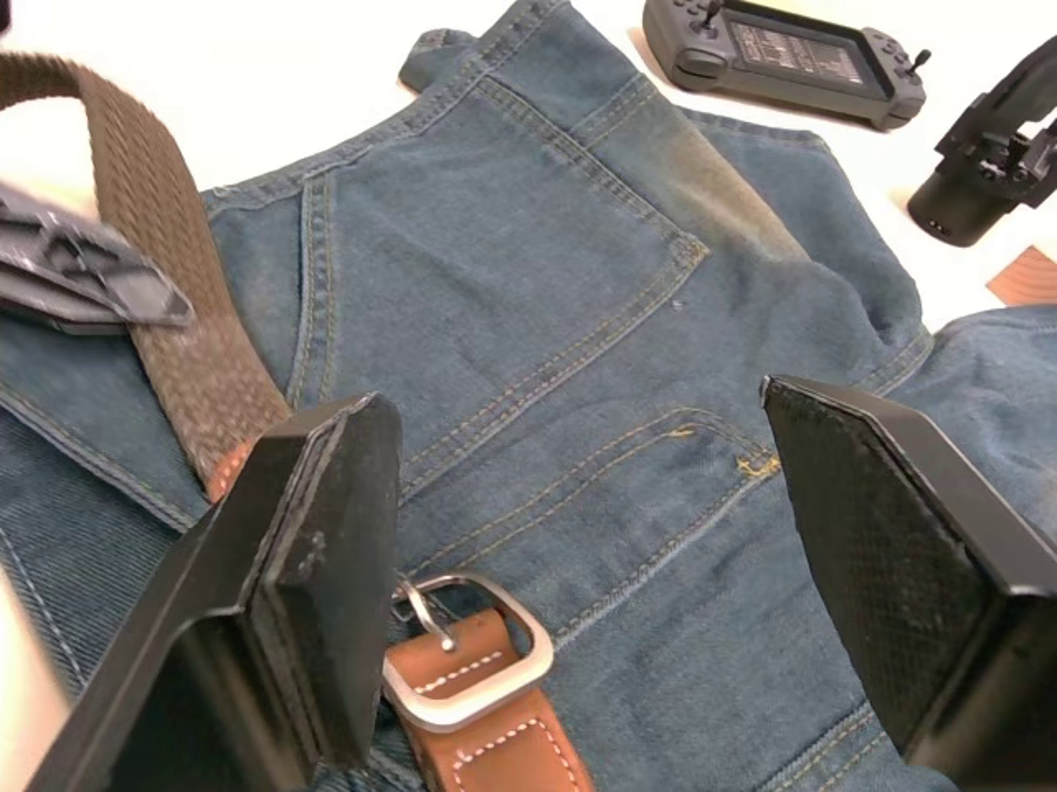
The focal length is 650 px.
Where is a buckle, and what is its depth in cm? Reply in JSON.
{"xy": [75, 276], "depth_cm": 17.2}
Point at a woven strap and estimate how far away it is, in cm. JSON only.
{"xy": [218, 395], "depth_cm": 18.4}
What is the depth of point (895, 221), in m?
0.412
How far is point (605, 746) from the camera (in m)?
0.164
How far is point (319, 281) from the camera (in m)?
0.237
